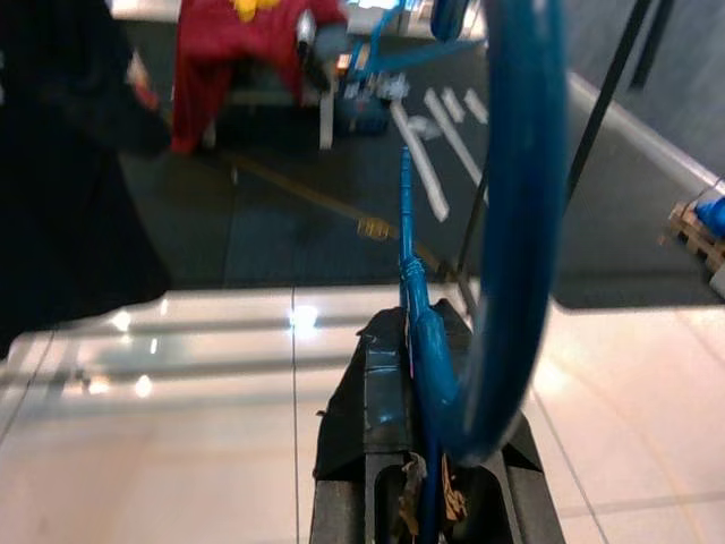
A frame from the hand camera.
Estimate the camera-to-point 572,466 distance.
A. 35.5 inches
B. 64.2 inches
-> A
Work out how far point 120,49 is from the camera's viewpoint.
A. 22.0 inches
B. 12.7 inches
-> A
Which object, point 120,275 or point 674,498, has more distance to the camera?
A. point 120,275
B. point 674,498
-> B
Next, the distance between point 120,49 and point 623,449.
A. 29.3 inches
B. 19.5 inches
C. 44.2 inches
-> C
